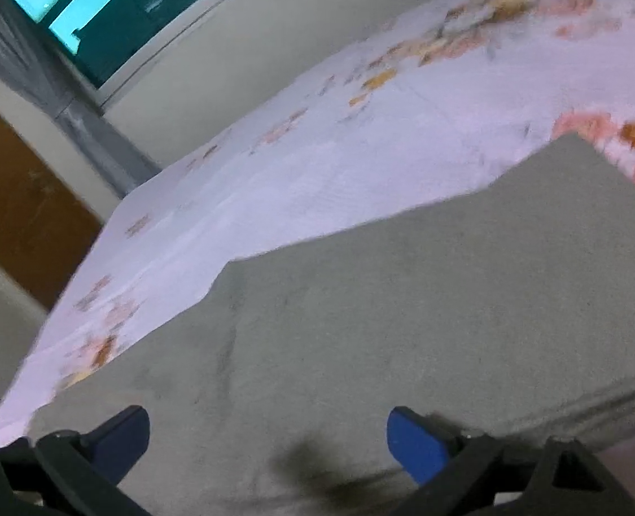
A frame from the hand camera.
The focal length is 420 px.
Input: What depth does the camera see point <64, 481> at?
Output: 59 mm
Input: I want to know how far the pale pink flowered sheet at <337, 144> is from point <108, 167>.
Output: 1492 mm
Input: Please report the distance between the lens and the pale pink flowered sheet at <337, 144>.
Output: 539 mm
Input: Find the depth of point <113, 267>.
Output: 846 mm
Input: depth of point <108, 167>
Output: 1667 mm
